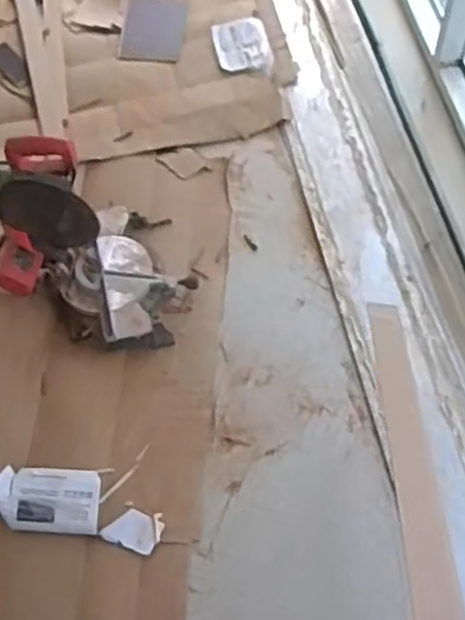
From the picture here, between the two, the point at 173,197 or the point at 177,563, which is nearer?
the point at 177,563

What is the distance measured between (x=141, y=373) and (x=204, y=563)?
0.51 meters

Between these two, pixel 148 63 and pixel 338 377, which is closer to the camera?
pixel 338 377

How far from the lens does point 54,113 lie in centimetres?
218.4

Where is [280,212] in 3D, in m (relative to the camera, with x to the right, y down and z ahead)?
(0.131, -0.258, 2.028)

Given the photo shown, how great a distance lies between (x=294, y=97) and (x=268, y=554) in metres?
1.33

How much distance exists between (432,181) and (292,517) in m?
0.98

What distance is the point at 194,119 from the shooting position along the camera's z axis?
2201mm

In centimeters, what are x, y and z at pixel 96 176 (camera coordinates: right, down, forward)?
(-38.8, -36.9, 211.4)

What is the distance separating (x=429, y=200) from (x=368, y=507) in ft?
2.84

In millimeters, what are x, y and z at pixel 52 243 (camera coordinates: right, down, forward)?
(-445, -155, 1792)

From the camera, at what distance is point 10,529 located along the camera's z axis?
1518mm

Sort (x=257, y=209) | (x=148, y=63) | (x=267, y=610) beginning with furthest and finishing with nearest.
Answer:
(x=148, y=63)
(x=257, y=209)
(x=267, y=610)

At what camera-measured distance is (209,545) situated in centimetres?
153.5

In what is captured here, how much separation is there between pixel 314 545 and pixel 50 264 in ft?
3.15

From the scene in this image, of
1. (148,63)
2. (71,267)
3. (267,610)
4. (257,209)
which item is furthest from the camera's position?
(148,63)

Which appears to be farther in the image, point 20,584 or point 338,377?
point 338,377

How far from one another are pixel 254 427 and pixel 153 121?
99.7 cm

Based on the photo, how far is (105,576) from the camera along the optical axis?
1488mm

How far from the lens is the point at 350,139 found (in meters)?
2.12

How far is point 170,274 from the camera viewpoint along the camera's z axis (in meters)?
1.90

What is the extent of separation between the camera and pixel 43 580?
4.876 ft

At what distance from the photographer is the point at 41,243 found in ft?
5.89
